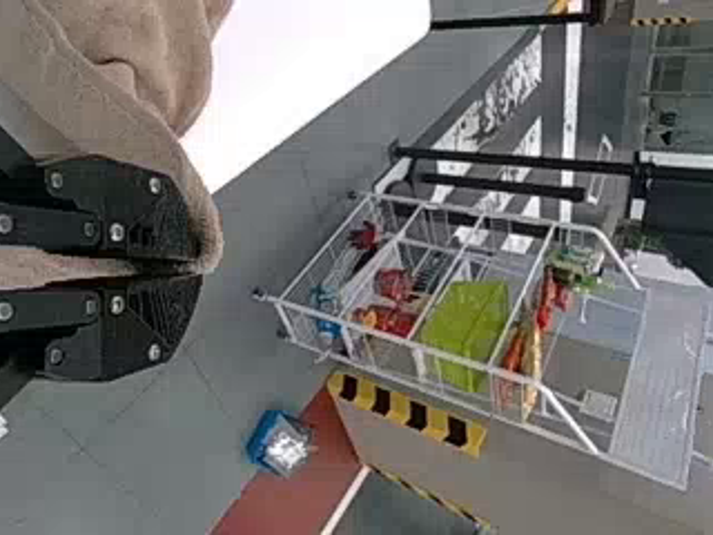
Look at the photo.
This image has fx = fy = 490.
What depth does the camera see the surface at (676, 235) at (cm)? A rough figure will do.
183 cm.
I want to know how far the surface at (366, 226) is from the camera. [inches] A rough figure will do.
84 in.
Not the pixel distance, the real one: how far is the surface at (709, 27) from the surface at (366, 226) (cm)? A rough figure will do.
1009 cm.
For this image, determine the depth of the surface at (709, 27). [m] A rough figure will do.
8.67 m.
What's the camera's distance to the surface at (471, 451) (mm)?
2019 mm.
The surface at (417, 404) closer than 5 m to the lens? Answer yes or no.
Yes.
